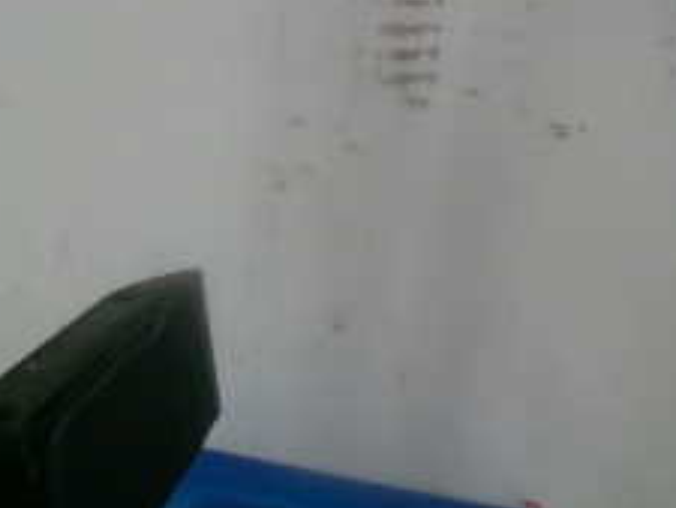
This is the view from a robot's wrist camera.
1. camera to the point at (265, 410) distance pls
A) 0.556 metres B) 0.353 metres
B
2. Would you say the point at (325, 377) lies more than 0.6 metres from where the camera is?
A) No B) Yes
A
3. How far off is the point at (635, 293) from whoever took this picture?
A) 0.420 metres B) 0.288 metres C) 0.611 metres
B
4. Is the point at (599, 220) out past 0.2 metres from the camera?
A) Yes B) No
A
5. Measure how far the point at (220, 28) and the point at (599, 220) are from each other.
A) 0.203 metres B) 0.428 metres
A
